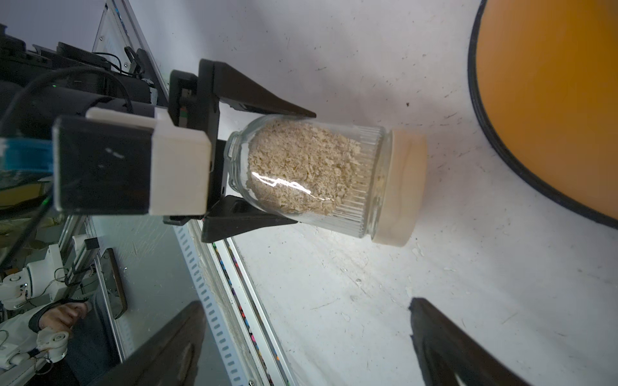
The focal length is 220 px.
With depth held fixed, what translation aligns the gripper with the jar seen at [366, 190] (metres)?

Right: 0.037 metres, up: 0.027 metres

How much more must the gripper move forward for its fingers to be level with the jar seen at [366, 190] (metres)?

Roughly 0.058 metres

